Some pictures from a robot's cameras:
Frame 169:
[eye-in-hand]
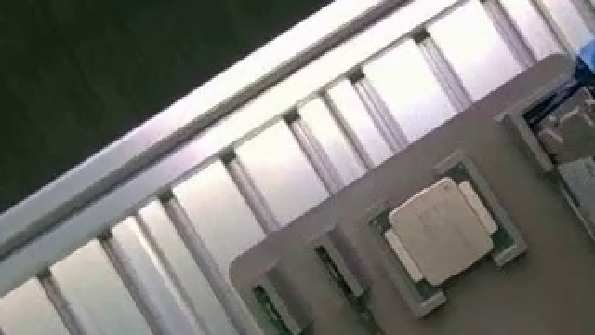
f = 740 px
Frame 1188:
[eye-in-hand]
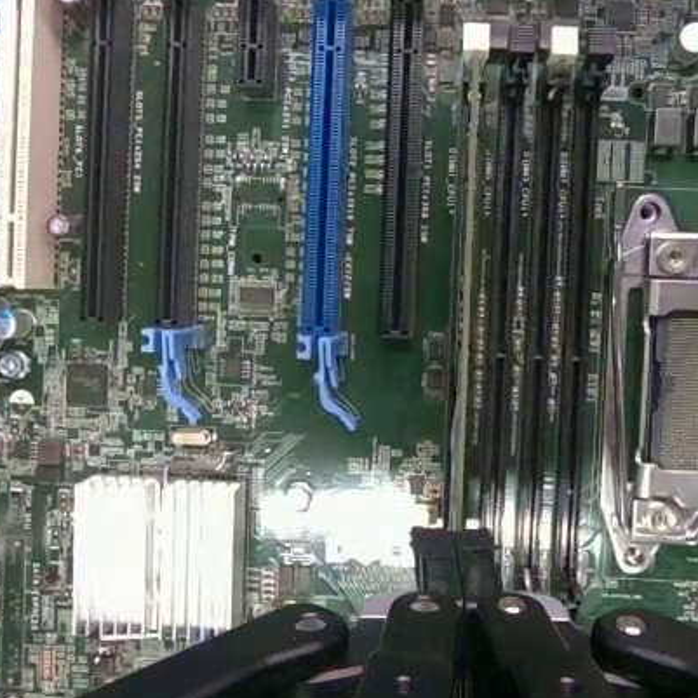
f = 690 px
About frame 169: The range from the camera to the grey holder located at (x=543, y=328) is 36.8 centimeters.
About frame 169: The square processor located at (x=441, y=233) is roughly 4.8 centimeters across.
